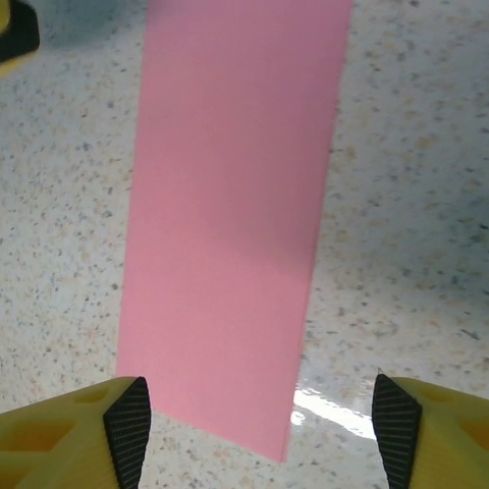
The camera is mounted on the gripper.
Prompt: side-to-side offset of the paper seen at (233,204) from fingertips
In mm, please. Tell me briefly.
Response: 11 mm to the left, approximately.

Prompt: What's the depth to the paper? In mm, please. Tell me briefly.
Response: About 165 mm.

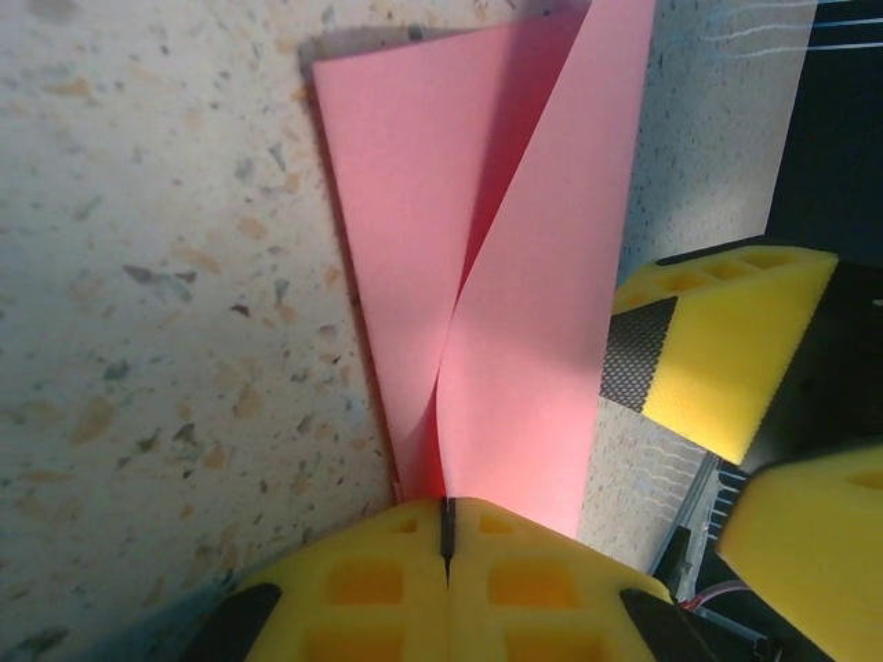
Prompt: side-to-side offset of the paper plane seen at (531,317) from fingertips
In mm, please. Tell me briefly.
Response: 16 mm to the right, approximately.

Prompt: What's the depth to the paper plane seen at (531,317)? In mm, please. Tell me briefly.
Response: About 105 mm.

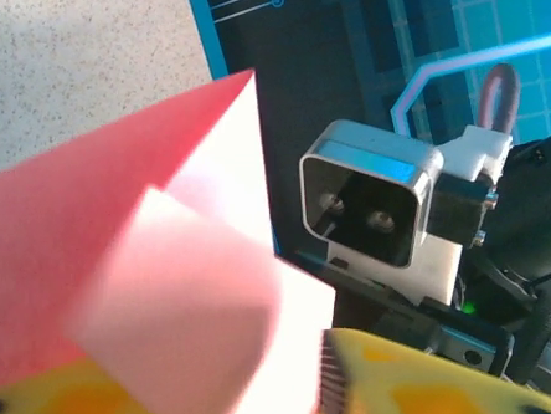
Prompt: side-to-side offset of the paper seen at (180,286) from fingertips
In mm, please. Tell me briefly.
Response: 12 mm to the left, approximately.

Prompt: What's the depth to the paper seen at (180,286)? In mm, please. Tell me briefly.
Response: About 74 mm.

